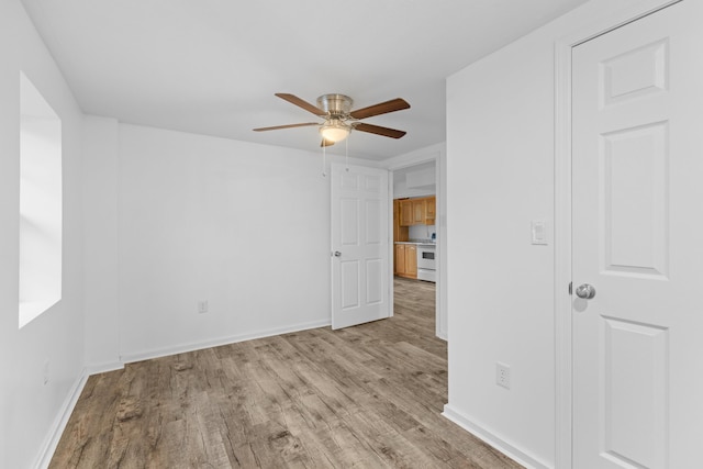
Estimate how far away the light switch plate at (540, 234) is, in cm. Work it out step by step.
Opposite edges: (539, 220), (539, 245)
Actual size ≈ 12.9 cm
Size in the image = 245 − 220 = 25 px
Focal length ≈ 330 px
Depth = focal length × actual size / size in the image = 330 × 12.9 / 25 = 170.3 cm
